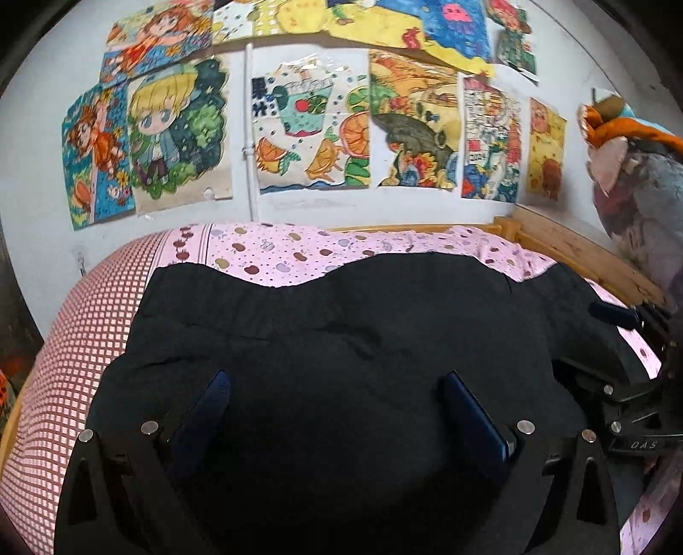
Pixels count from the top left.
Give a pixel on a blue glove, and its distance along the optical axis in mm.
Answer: Not found
distance from camera to the surface at (252, 233) in mm? Digits only.
Answer: 383
pink dotted bed sheet visible?
Answer: Yes
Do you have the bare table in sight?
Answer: No
